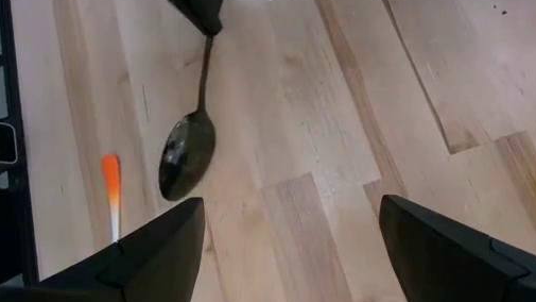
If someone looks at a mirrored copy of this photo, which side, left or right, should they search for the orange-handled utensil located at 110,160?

Right

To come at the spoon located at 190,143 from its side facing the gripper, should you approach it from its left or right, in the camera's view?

Right

